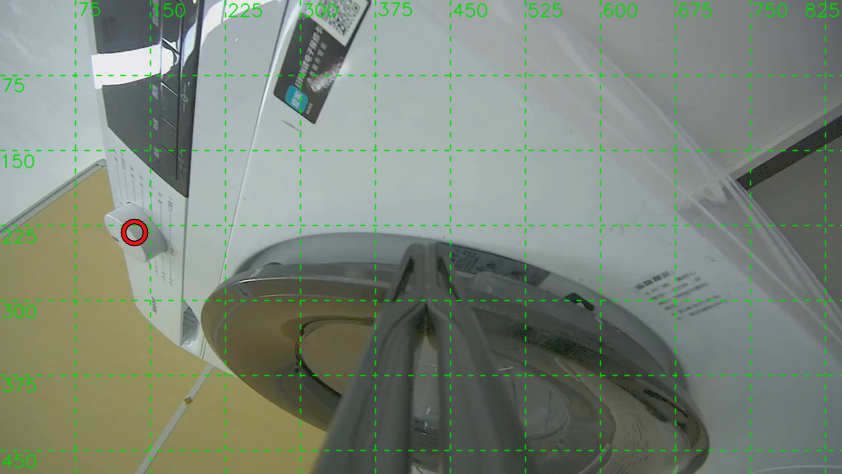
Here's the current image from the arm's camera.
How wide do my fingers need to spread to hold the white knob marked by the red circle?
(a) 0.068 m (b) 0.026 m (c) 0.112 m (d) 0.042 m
(d)
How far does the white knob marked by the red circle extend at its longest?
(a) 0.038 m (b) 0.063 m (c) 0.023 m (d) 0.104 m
(b)
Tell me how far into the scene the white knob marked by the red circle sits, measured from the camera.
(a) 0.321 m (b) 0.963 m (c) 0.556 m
(a)
